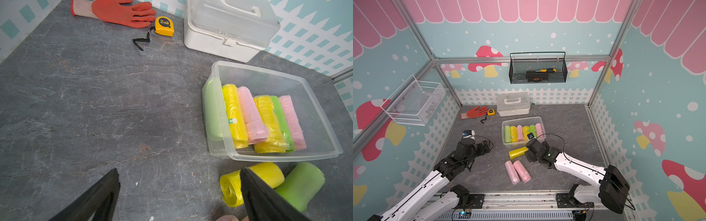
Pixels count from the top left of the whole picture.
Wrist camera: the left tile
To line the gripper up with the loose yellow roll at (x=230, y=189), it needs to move 98 millimetres right.
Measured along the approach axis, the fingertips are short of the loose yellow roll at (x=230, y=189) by 80 millimetres.
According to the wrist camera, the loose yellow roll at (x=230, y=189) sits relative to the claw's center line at 146 millimetres down.
